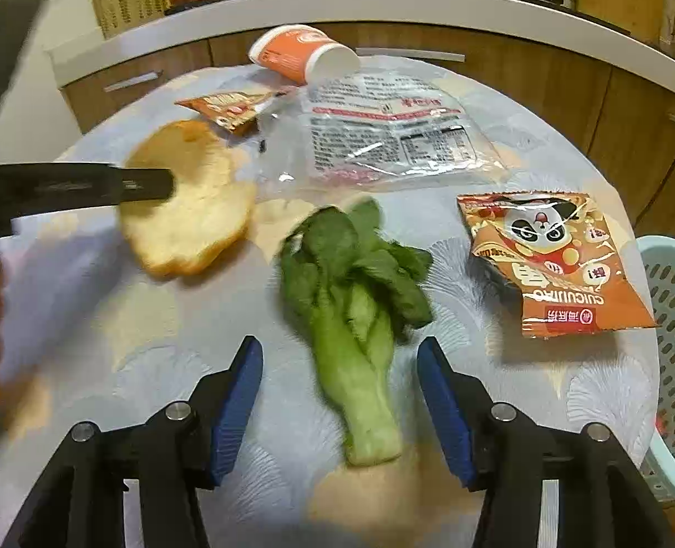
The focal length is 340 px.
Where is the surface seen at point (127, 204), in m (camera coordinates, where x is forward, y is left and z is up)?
(0.158, 0.114, 0.037)

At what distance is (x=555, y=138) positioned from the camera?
0.23 meters

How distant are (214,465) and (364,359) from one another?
6.6 centimetres

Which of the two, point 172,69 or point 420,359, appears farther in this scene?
point 172,69

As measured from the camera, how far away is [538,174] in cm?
19.7

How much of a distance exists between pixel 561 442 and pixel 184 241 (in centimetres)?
17.6

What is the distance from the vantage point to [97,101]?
491 mm

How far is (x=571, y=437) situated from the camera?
67mm

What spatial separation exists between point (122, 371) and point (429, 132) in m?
0.22

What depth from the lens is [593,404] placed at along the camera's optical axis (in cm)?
10.5

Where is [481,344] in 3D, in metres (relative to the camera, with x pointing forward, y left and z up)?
(0.129, -0.059, -0.029)

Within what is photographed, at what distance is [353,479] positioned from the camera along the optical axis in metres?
0.10

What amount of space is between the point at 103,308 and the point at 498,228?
215mm

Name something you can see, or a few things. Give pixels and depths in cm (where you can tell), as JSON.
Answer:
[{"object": "clear plastic bag", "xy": [388, 136]}, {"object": "green bok choy", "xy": [359, 302], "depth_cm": 12.5}]

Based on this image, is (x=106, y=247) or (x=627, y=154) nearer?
(x=106, y=247)

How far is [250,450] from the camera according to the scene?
0.362ft

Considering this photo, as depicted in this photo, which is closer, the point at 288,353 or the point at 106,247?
the point at 288,353

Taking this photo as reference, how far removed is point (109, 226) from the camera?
19.9 cm
